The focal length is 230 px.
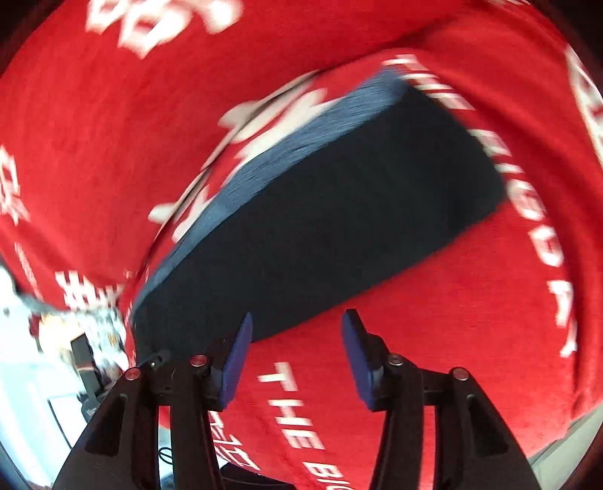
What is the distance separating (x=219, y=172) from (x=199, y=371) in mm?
273

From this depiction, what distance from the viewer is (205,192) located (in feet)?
0.995

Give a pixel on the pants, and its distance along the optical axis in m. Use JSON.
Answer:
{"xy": [339, 233], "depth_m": 0.171}

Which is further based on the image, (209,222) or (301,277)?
(209,222)

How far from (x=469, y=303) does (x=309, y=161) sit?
164 millimetres

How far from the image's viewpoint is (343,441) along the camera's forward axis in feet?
0.541

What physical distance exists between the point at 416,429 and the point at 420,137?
17.1 centimetres

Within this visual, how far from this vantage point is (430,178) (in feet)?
0.436

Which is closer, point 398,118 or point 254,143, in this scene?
point 398,118

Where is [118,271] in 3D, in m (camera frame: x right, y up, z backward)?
(-0.441, -0.036, -0.439)

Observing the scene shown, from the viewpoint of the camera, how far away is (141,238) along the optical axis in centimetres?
35.8

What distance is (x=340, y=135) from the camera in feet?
0.540

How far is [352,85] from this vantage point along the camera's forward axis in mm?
174

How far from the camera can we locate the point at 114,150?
7.27 inches

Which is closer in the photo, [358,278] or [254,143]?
[358,278]

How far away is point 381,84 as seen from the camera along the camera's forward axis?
14.1 cm

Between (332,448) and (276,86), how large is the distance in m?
0.382

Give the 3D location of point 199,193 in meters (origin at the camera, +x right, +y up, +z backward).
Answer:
(-0.148, 0.095, -0.314)
